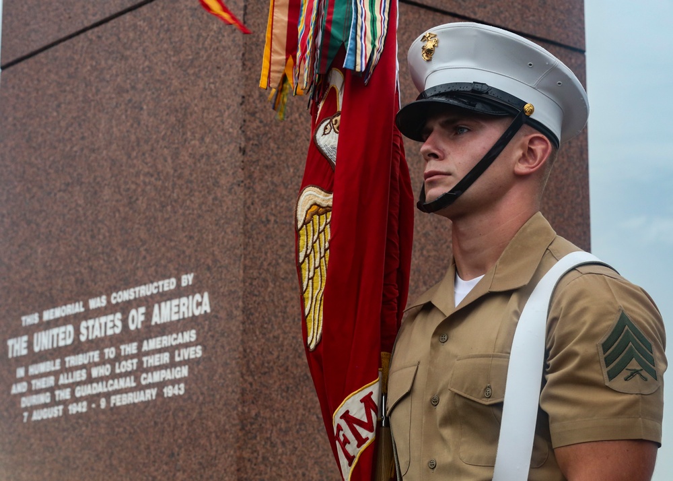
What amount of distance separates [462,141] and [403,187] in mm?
450

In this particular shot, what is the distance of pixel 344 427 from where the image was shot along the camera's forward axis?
2457 mm

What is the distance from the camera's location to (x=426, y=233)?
4660 millimetres

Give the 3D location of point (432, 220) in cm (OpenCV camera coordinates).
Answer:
(42, -9, 470)

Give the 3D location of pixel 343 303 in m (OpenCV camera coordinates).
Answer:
(0.02, 0.15, 2.53)

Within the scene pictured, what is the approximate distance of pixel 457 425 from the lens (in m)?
2.10

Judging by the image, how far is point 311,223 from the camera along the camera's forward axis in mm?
2742

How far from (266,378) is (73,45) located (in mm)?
2100

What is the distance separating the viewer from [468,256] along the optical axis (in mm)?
2340

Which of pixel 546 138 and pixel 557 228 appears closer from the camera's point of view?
pixel 546 138

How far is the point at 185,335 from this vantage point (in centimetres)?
432

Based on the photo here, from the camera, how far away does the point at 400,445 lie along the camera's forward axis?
7.49ft

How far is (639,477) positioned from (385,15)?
1.30m

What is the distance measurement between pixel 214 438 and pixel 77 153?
1.68 metres

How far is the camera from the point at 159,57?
470 centimetres

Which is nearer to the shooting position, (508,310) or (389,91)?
(508,310)

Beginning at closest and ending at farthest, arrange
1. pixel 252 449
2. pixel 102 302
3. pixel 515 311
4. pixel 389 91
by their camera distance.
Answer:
1. pixel 515 311
2. pixel 389 91
3. pixel 252 449
4. pixel 102 302

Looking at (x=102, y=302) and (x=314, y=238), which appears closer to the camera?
(x=314, y=238)

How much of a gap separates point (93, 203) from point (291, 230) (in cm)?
112

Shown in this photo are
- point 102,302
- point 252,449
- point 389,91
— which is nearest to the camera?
point 389,91

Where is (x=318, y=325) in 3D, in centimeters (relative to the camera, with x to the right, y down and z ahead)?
(-4, 21, 263)

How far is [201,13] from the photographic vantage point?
4547 millimetres

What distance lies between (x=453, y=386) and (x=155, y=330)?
2563mm
